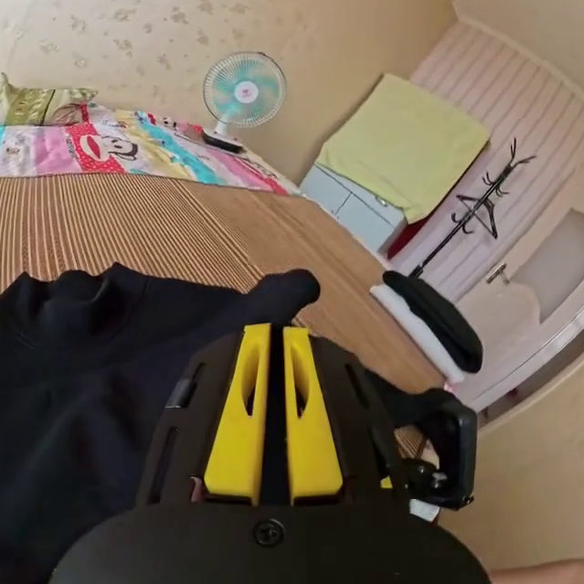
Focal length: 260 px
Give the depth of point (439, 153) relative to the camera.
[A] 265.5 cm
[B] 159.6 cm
[B]
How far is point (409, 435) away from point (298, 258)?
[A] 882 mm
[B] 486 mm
[B]
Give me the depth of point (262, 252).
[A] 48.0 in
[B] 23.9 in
[B]
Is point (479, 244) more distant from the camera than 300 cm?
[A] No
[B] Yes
[A]
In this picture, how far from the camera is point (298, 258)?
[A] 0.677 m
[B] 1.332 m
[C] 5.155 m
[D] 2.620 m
[A]
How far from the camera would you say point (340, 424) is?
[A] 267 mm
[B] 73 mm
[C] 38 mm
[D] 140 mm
[B]
